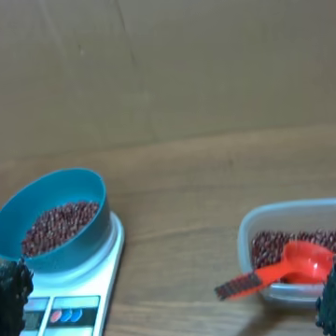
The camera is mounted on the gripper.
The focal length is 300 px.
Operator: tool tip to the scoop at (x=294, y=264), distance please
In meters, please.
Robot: roughly 0.266 m
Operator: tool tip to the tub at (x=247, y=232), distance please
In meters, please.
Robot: roughly 0.280 m
